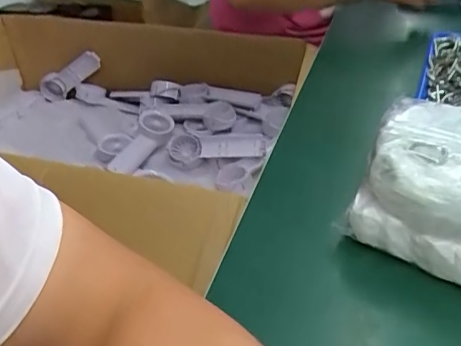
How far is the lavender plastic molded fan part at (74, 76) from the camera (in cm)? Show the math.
Endpoints: (43, 97), (95, 53)
True size ~ 14.5 cm
Size in the image = sqrt((95 - 43)**2 + (97 - 53)**2) = 68 px
Focal length ~ 490 px
Depth = focal length * true size / size in the image = 490 * 14.5 / 68 = 104.5 cm
